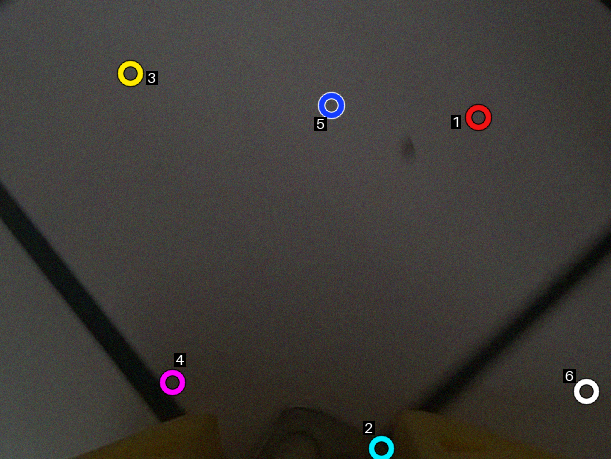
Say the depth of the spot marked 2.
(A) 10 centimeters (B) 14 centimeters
(A) 10 centimeters
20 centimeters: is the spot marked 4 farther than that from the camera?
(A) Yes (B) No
(B) No
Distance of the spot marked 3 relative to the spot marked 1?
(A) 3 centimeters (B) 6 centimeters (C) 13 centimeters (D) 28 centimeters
(B) 6 centimeters
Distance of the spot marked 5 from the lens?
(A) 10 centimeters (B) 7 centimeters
(A) 10 centimeters
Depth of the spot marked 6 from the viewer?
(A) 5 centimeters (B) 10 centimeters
(B) 10 centimeters
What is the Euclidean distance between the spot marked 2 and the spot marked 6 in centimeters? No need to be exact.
3 centimeters
